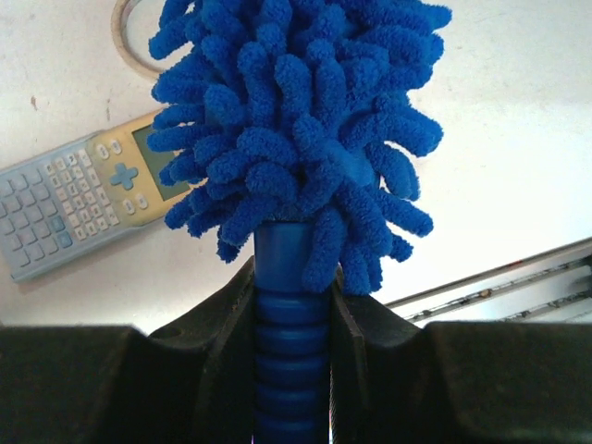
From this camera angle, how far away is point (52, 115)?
28.7cm

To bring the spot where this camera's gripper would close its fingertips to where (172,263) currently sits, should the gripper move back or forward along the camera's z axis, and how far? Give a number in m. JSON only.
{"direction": "forward", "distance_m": 0.143}

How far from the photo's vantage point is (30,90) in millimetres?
285

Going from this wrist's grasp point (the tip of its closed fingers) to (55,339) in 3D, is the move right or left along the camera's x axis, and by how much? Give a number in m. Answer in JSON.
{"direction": "left", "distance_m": 0.021}

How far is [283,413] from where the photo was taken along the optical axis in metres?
0.10

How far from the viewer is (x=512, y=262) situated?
0.33 metres

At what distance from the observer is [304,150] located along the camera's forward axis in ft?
0.32

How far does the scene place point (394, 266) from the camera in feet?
1.04

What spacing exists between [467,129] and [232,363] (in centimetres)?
33.4

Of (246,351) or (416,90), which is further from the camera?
(416,90)

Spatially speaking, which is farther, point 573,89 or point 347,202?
point 573,89

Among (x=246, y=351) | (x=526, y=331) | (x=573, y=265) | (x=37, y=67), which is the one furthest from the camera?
(x=573, y=265)

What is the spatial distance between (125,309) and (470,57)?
0.38 meters

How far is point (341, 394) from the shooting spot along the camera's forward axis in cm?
9.0

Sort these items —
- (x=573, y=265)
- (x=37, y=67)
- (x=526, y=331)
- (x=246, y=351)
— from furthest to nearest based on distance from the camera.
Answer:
(x=573, y=265)
(x=37, y=67)
(x=246, y=351)
(x=526, y=331)

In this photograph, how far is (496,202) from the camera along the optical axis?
33.4 cm

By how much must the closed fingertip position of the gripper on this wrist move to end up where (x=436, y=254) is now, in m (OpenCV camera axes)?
(0.127, 0.012, 0.174)

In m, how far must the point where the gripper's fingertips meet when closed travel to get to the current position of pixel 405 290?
0.20

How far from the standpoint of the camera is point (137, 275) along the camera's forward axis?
28.9 cm

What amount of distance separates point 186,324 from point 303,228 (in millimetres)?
41

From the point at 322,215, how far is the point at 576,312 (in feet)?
1.17

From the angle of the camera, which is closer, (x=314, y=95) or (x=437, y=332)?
(x=437, y=332)

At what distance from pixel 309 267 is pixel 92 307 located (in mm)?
249

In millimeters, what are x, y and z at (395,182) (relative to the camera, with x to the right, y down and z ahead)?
(30, -12, 110)

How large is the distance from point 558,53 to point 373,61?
1.217 feet

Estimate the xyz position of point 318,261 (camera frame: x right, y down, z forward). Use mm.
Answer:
(6, 11, 102)

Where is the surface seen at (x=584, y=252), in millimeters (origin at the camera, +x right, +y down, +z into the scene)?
(274, 30, 342)
